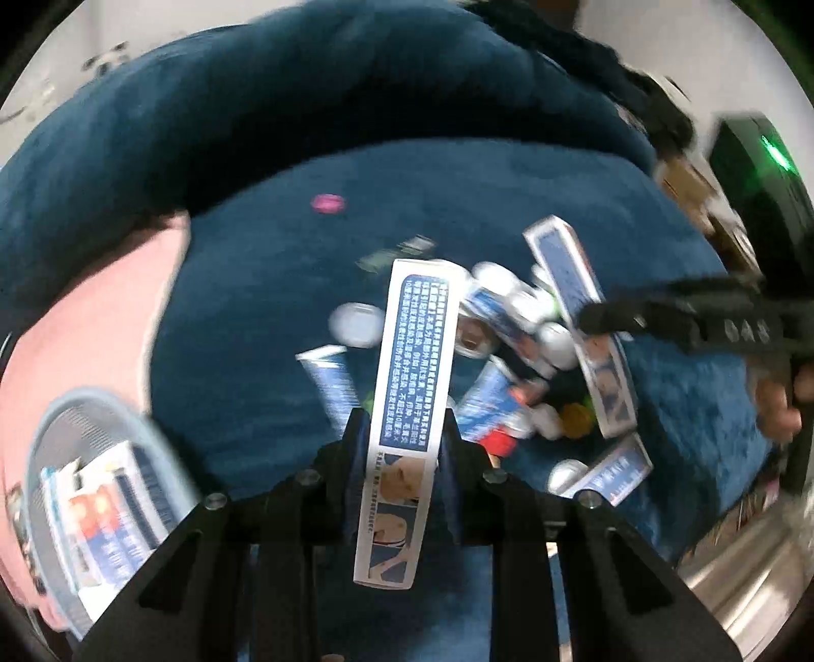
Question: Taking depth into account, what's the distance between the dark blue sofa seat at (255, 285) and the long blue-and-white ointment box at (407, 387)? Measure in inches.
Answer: 10.4 inches

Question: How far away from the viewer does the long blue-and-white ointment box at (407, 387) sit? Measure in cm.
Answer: 11.6 centimeters

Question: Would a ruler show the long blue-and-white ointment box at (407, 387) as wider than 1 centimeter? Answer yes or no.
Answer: yes

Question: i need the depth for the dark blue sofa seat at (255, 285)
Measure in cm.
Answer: 31.0 centimeters

